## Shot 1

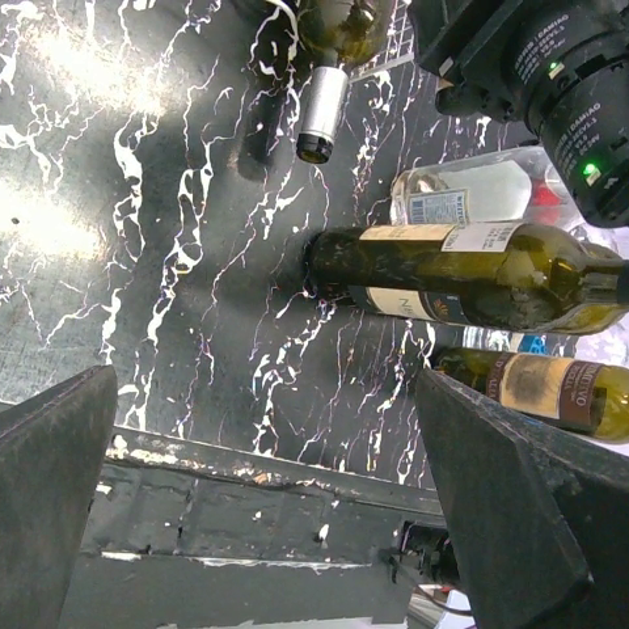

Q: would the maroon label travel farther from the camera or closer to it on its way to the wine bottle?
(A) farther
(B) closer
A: (B)
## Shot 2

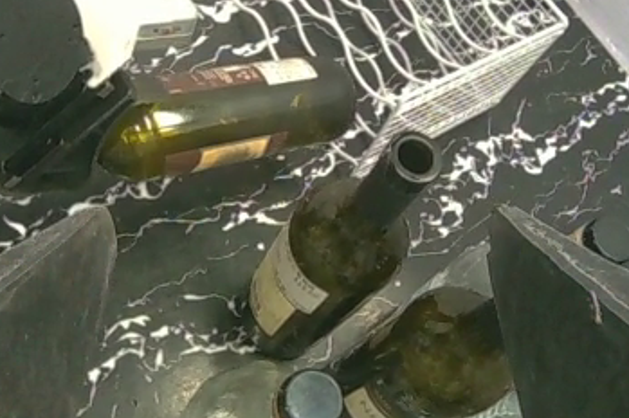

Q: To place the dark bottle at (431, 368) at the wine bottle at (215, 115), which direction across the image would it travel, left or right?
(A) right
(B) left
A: (B)
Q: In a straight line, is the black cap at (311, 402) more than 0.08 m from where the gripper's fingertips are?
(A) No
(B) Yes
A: (B)
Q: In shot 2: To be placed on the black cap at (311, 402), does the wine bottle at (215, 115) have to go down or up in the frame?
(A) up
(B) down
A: (B)
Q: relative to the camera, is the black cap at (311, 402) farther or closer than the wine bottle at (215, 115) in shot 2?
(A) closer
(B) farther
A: (A)
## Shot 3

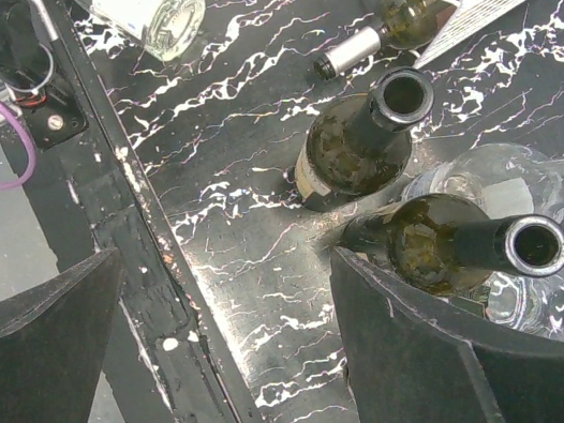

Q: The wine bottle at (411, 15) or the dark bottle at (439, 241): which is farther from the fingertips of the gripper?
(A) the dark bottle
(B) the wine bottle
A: (B)
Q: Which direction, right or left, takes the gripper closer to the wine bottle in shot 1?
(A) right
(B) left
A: (A)
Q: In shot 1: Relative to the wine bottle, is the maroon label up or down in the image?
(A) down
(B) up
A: (A)
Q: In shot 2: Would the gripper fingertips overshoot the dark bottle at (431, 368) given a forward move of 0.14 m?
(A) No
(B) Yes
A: (B)
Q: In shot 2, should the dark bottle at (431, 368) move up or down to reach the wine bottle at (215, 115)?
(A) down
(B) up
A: (B)
